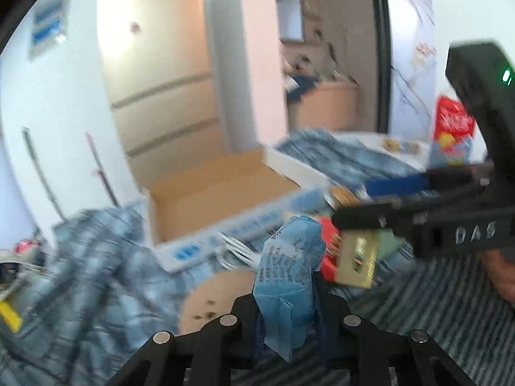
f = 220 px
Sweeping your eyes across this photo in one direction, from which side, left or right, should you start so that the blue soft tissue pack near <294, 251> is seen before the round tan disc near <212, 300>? right
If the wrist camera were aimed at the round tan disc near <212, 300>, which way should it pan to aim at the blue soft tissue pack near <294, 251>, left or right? right
